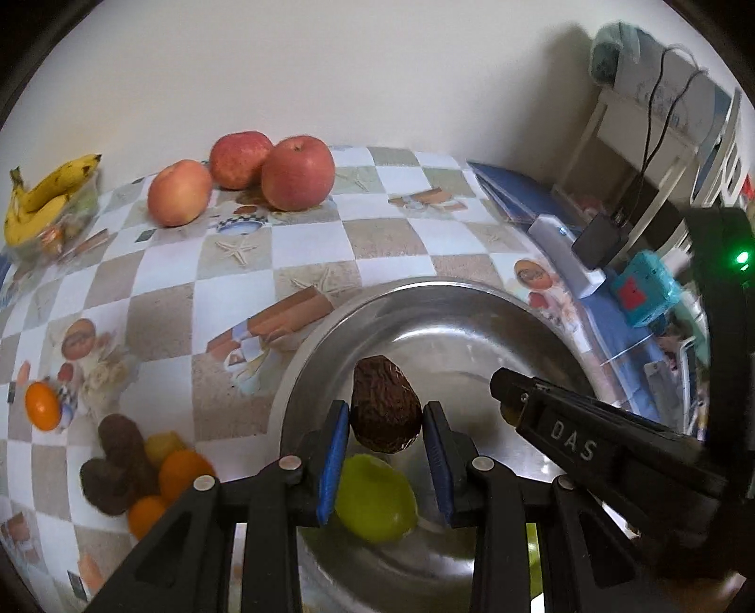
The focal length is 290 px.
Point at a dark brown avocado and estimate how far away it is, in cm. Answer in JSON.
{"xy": [385, 406], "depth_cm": 11.3}
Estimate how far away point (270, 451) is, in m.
0.12
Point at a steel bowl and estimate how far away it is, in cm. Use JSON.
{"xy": [472, 302], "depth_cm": 21.0}
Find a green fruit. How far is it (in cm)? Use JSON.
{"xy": [375, 500], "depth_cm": 12.1}
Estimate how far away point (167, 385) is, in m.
0.16
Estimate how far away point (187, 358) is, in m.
0.17
